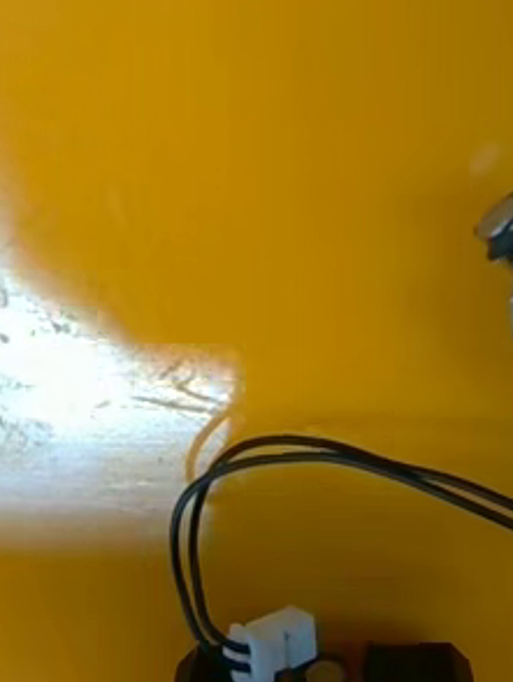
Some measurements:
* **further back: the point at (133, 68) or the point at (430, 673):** point at (430, 673)
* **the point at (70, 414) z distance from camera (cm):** 8.7
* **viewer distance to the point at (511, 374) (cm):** 7.9
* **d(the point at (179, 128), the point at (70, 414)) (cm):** 3.1
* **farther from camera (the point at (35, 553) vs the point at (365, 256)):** point at (35, 553)
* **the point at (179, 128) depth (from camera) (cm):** 6.8
